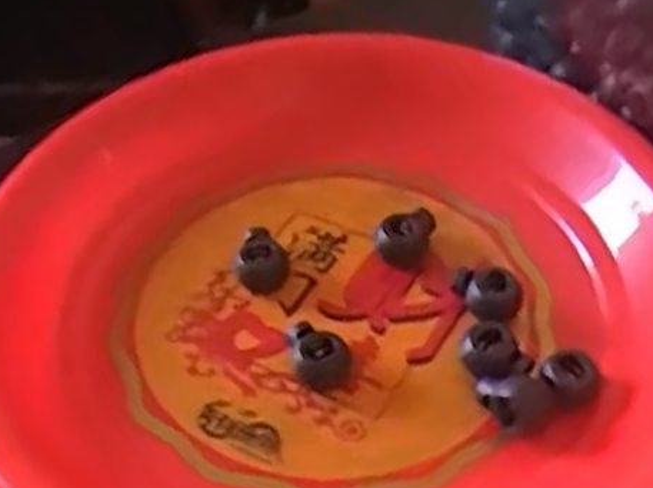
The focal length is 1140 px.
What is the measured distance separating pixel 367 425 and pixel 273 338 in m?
0.044

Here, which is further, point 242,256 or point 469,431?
point 242,256

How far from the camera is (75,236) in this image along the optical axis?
0.390 metres

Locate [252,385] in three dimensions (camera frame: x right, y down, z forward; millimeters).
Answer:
(-23, 43, 345)

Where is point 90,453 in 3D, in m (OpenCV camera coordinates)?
(-0.066, 0.059, 0.321)

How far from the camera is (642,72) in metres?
0.383

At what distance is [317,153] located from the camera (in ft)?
1.452

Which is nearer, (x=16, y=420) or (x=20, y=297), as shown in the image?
(x=16, y=420)

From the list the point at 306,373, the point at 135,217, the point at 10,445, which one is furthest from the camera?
the point at 135,217

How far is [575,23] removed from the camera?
1.375 ft

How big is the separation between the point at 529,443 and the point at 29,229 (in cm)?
17.9

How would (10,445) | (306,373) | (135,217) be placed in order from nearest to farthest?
(10,445) → (306,373) → (135,217)

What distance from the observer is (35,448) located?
311 millimetres

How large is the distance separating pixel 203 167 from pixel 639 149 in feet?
0.510

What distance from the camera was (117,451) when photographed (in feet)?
1.062

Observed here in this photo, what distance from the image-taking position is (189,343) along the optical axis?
35.8 cm

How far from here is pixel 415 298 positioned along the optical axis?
36.6 cm

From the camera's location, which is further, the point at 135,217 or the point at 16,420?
the point at 135,217

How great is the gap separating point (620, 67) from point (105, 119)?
18.1 cm

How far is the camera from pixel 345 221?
39.3 cm

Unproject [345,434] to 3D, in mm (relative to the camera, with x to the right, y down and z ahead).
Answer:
(5, 56, 333)

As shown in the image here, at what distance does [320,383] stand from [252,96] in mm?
124

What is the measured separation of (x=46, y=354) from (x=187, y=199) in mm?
89
